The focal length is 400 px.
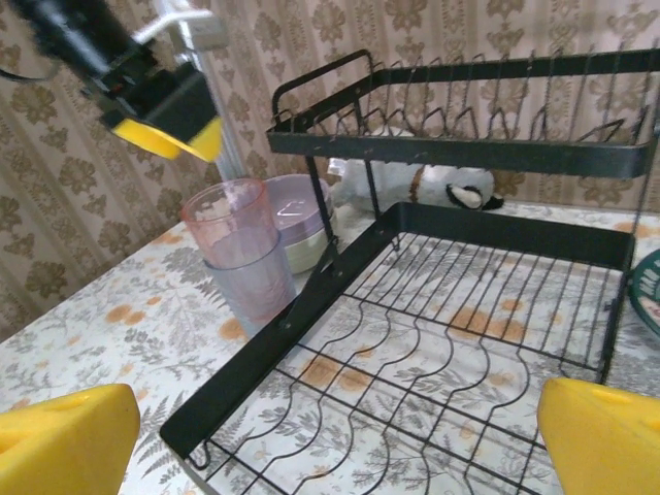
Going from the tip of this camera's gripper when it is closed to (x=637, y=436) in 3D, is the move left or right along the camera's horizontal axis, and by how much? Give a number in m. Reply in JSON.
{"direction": "right", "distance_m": 0.049}

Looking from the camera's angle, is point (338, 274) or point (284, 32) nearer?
point (338, 274)

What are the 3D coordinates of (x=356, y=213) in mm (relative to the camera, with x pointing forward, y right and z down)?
(702, 40, -58)

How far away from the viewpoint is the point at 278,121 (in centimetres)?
34.7

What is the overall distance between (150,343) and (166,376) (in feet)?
0.26

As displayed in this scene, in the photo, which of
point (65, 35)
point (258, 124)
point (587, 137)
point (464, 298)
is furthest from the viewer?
point (258, 124)

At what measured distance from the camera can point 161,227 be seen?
0.89m

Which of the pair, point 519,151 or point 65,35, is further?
point 65,35

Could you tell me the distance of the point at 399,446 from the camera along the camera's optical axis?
0.35 meters

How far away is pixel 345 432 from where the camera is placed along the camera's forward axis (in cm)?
37.1

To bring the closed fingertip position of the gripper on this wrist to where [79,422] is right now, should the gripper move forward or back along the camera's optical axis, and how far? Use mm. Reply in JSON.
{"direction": "back", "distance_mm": 19}

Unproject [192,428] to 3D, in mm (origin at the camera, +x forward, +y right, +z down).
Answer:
(352, -124, 160)

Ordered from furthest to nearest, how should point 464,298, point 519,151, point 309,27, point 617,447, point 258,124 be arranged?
point 258,124 → point 309,27 → point 464,298 → point 519,151 → point 617,447

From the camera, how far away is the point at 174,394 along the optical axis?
45.2 cm

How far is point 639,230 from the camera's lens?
0.51 meters

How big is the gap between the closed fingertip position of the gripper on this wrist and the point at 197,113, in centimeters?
28.1

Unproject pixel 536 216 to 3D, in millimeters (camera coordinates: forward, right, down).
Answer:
(589, 300, -46)

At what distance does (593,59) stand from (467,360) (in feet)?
0.97

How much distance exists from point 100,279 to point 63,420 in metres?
0.73

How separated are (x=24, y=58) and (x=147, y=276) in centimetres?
40.3

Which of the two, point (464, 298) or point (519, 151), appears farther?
point (464, 298)

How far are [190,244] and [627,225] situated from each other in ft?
2.26

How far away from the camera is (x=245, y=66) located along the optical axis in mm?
821

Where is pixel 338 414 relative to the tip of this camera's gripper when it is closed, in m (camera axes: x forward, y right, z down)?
(0.294, 0.004, 0.125)

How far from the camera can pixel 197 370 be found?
0.47 meters

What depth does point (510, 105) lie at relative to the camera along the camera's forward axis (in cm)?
59.1

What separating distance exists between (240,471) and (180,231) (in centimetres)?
54.9
